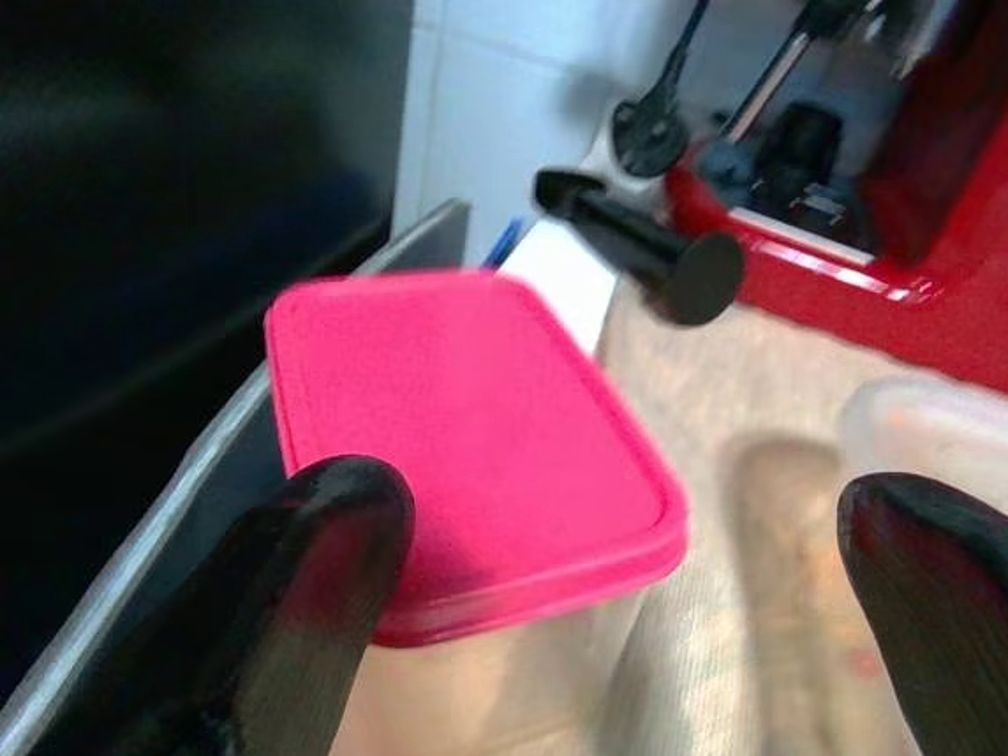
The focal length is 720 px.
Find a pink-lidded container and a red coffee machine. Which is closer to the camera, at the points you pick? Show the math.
Pink-lidded container: pixel (448, 378), depth ≈ 15.1 cm
Red coffee machine: pixel (964, 256), depth ≈ 34.5 cm
Depths: 15.1 < 34.5
Closer to the camera: pink-lidded container
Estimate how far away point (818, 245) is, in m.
0.367
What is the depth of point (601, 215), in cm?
37.7
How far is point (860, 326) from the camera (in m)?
0.367
